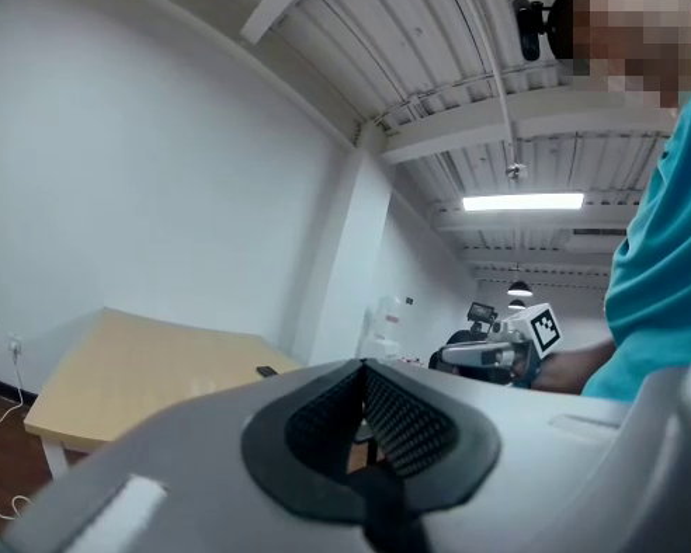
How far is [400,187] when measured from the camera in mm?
2544

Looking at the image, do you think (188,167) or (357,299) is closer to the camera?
(188,167)

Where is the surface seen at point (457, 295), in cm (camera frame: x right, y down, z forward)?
(271.9, 49.4, 480.8)

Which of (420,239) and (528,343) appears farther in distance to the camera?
(420,239)

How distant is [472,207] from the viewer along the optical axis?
1.939m

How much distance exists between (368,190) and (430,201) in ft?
5.943

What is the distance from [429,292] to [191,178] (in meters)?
3.634

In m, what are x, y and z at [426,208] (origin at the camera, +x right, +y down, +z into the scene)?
(1.294, -1.085, 3.147)

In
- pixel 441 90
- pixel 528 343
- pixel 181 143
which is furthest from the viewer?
pixel 441 90

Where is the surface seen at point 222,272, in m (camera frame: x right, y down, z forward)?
(-0.789, -0.014, 1.262)

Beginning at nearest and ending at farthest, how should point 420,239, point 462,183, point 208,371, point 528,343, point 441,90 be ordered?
point 528,343 < point 208,371 < point 441,90 < point 462,183 < point 420,239

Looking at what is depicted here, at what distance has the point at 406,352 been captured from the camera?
3.232m

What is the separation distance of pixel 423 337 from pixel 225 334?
3.299m

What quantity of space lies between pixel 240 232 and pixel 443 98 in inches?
79.68

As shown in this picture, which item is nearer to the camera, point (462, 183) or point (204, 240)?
point (204, 240)

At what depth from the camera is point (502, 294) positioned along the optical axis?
4710 mm

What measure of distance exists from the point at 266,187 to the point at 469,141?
5.559 ft

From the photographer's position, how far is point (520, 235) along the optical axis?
133.61 inches

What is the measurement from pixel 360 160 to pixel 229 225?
49.29 inches

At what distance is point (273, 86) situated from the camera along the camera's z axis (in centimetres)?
125.3

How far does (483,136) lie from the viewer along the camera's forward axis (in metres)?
1.317

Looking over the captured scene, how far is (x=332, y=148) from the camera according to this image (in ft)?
5.783

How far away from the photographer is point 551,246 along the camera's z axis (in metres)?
3.322
